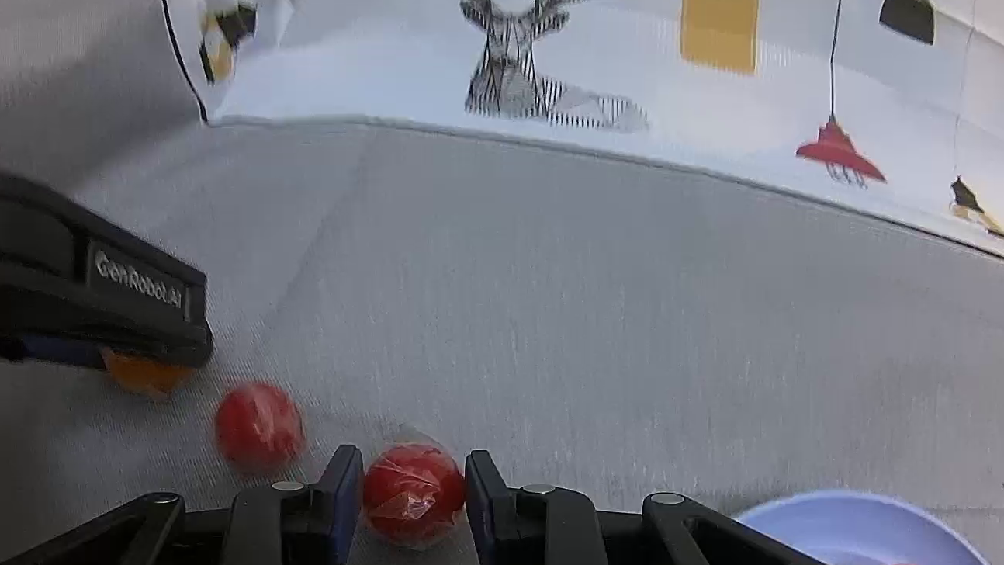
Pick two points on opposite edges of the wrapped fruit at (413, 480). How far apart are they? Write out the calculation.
Real size ≈ 2.6 cm
Opposite edges: (413, 443), (413, 546)
Size in pixels = 546 − 443 = 103 px
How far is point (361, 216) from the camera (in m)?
0.29
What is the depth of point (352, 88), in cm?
38.3
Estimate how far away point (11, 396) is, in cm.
21.4
